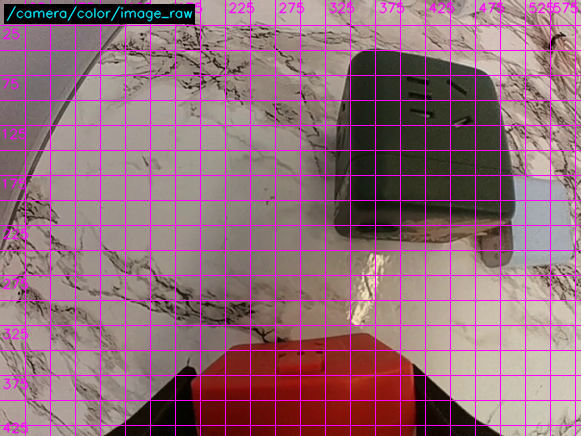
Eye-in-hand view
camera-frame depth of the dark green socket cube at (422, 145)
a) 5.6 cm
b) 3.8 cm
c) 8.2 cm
c
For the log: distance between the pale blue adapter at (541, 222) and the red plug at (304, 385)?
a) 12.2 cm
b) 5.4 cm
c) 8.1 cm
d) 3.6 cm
a
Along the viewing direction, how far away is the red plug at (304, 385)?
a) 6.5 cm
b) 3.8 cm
a
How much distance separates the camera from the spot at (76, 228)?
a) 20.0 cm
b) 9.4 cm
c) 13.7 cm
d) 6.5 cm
c
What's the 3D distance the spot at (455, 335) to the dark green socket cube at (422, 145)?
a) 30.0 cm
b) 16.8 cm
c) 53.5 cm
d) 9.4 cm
d
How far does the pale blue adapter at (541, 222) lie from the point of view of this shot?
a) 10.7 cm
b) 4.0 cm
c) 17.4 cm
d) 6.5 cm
a
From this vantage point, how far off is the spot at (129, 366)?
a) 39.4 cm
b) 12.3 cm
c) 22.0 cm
b
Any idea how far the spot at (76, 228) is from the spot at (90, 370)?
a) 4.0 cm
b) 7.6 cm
b
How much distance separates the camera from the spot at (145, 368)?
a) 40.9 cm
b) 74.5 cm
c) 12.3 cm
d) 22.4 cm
c
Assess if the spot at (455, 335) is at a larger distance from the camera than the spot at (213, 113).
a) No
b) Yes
a
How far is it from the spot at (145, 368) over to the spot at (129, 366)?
0.9 cm
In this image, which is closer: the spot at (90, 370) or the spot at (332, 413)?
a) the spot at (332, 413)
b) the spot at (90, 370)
a
